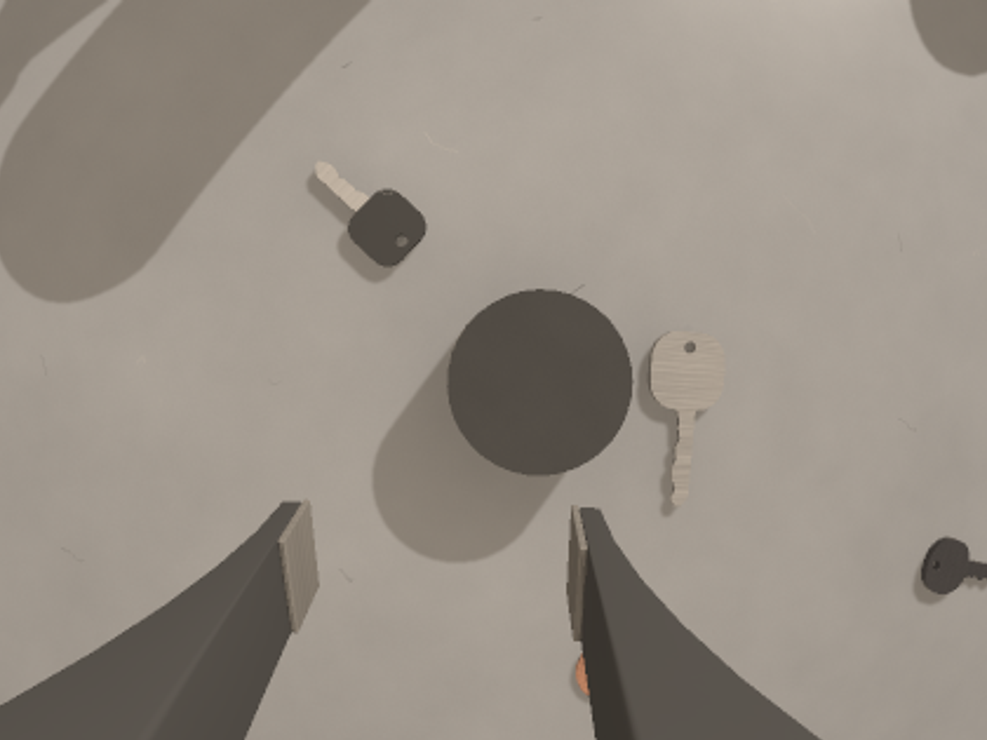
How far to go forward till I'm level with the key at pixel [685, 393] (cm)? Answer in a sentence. The forward offset of the key at pixel [685, 393] from the gripper's fingertips along the gripper's axis is 12.3 cm.
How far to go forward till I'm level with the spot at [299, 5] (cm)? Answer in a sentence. The forward offset of the spot at [299, 5] from the gripper's fingertips along the gripper's axis is 14.1 cm.
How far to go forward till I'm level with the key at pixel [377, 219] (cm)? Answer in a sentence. The forward offset of the key at pixel [377, 219] from the gripper's fingertips along the gripper's axis is 12.5 cm.
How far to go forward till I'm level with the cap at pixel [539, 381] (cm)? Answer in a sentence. The forward offset of the cap at pixel [539, 381] from the gripper's fingertips along the gripper's axis is 10.1 cm.
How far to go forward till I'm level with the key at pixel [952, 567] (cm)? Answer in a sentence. The forward offset of the key at pixel [952, 567] from the gripper's fingertips along the gripper's axis is 12.0 cm.
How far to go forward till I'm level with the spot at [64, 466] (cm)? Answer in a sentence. The forward offset of the spot at [64, 466] from the gripper's fingertips along the gripper's axis is 10.5 cm.
